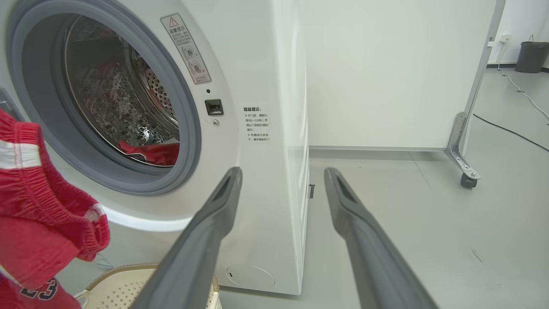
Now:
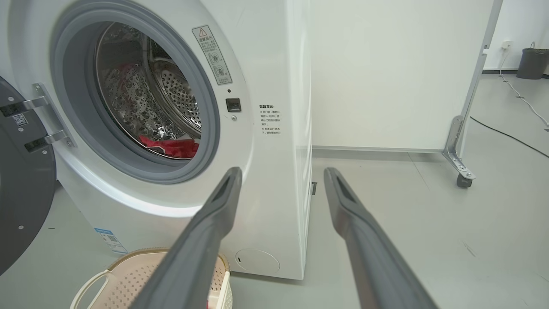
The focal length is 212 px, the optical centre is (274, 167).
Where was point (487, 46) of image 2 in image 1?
[492, 38]
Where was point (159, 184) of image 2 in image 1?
[139, 196]
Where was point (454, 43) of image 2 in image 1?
[458, 35]
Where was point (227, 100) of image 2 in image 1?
[207, 102]
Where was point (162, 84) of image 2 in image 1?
[147, 84]
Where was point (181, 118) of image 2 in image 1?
[168, 119]
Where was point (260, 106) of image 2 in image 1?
[244, 109]
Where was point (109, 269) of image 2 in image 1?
[88, 289]
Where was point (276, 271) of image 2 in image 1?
[271, 285]
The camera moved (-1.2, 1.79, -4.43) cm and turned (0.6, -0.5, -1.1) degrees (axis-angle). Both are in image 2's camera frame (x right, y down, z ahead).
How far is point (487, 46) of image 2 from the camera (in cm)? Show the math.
Match in image 1: (492, 38)
Lens distortion: too large to triangulate
Estimated depth ≈ 64.4 cm
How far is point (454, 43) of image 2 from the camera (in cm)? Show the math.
Match in image 1: (458, 35)
Lens distortion: too large to triangulate
Estimated depth ≈ 66.0 cm
